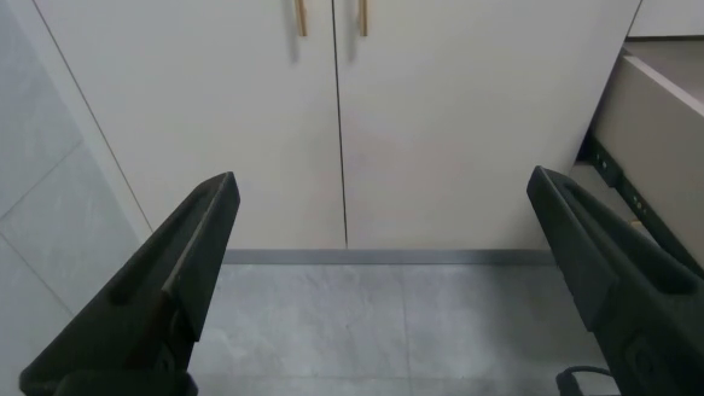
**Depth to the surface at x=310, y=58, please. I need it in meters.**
About 0.560 m.

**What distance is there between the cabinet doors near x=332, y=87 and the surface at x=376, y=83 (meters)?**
About 0.065 m.

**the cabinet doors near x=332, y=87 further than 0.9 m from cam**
No.

